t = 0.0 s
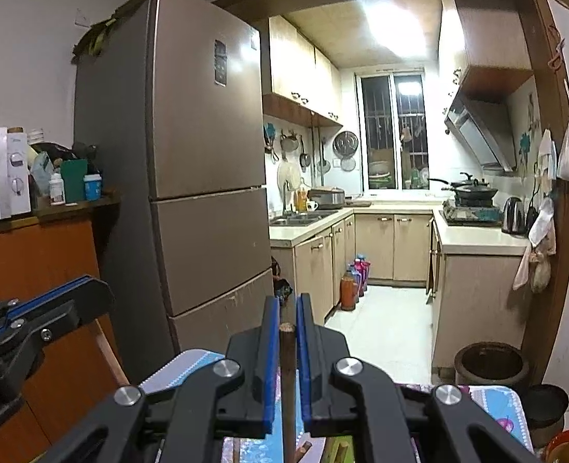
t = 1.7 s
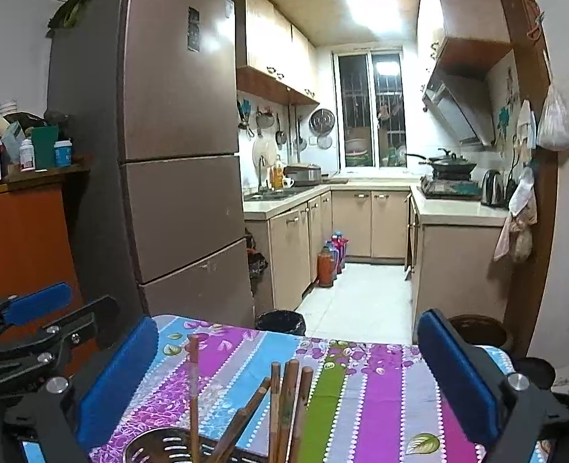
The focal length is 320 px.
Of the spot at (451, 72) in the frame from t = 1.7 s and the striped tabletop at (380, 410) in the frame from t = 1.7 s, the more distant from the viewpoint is the spot at (451, 72) in the frame from t = 1.7 s.
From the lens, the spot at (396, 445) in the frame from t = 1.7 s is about 32.4 cm away.
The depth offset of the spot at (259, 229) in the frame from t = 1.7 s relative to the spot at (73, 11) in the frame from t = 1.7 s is 98.0 cm.
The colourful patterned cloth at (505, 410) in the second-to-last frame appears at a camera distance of 40.8 cm.
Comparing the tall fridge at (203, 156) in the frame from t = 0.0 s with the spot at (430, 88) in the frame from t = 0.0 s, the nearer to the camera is the tall fridge at (203, 156) in the frame from t = 0.0 s.
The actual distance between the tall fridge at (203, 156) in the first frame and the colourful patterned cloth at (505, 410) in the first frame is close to 103.2 cm.
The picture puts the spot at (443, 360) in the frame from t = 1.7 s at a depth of 9.3 cm.
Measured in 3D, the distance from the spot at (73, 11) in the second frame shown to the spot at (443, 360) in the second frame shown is 137.5 cm.
